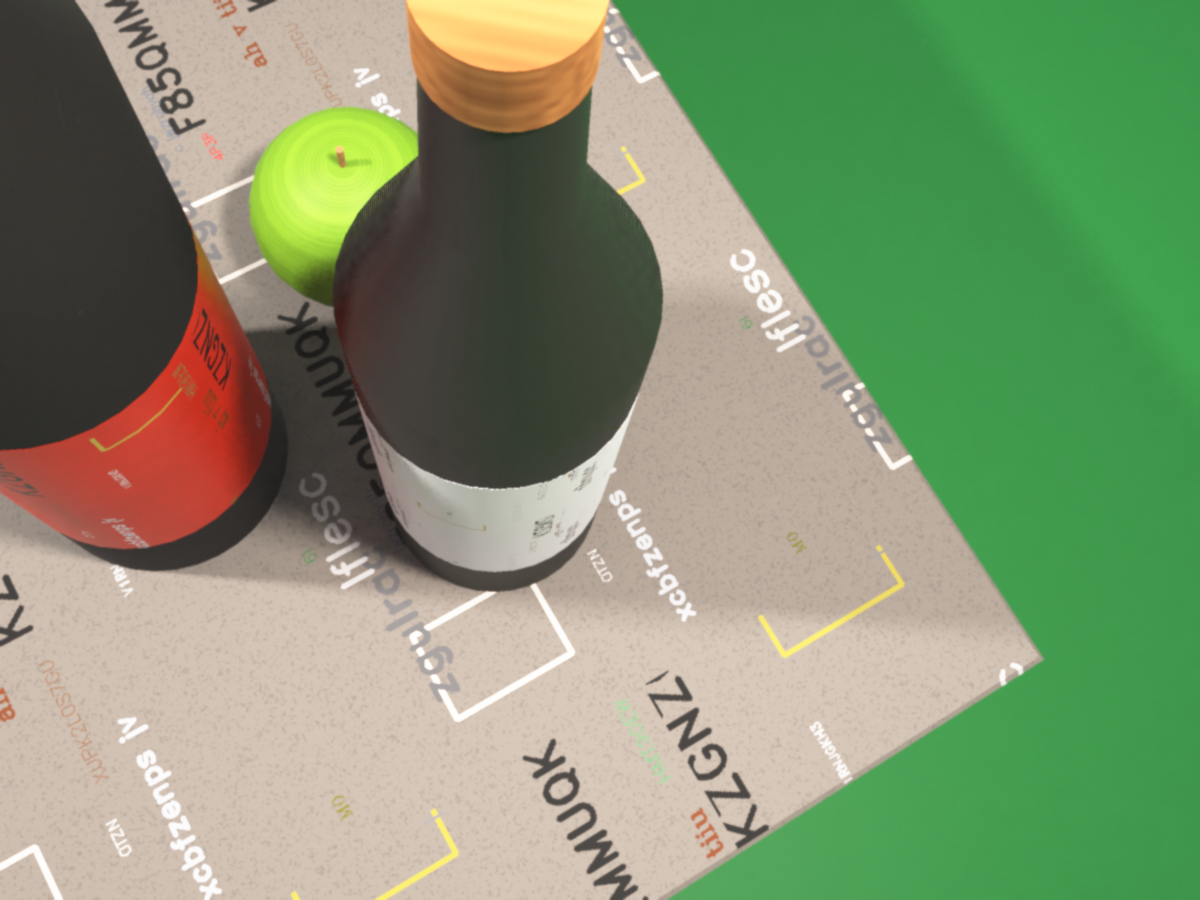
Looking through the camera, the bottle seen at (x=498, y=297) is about 25 cm away.
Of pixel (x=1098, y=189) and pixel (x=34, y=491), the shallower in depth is pixel (x=34, y=491).
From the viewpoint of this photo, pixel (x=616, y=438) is 34 cm away.
